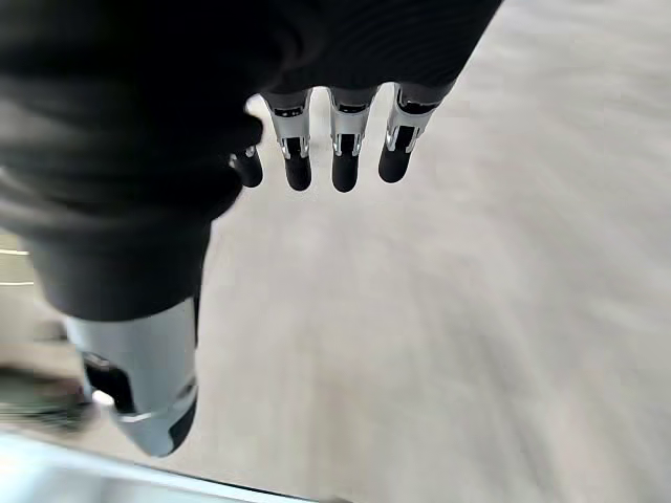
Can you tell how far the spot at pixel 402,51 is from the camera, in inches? It's roughly 3.0 in from the lens.
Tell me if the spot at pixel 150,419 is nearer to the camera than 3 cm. no
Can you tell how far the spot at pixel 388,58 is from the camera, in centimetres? It's 8.0 cm away.
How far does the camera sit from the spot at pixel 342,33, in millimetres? Approximately 66 mm.
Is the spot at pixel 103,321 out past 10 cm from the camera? no
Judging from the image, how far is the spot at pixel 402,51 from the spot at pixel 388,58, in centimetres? Around 0.4 cm, point to point.
